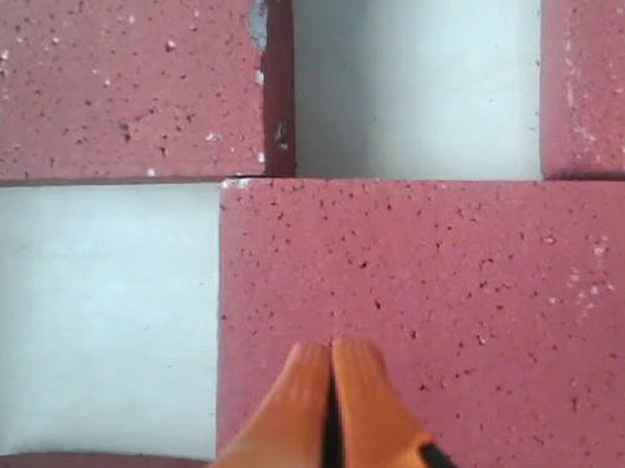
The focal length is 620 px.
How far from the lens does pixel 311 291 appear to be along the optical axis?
210mm

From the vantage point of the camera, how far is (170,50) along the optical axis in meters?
0.219

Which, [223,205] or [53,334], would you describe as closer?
[223,205]

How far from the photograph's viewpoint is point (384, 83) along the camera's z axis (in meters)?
0.252

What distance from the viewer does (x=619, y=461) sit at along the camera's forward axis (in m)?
0.191

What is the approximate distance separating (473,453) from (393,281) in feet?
0.199

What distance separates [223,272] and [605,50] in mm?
142

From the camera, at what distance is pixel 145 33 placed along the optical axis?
219mm

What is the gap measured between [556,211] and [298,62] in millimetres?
125

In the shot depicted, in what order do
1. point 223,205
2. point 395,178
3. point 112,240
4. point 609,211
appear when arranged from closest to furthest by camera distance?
1. point 609,211
2. point 223,205
3. point 395,178
4. point 112,240

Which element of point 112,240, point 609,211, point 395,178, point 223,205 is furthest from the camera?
point 112,240

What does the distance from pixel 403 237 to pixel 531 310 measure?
46 mm

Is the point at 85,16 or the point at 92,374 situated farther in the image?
the point at 92,374

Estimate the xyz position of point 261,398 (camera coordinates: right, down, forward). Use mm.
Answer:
(-17, 56, 215)

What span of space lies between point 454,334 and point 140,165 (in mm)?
122

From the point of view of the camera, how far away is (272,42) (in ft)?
0.732

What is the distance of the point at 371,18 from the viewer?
252 mm

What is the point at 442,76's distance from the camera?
0.247m

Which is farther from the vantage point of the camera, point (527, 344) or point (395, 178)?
point (395, 178)

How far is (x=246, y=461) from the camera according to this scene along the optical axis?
0.250ft

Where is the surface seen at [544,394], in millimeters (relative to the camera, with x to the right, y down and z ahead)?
(73, 51, 195)

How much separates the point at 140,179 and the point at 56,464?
131 millimetres

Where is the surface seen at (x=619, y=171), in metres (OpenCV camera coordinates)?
(0.095, -0.019, 0.189)
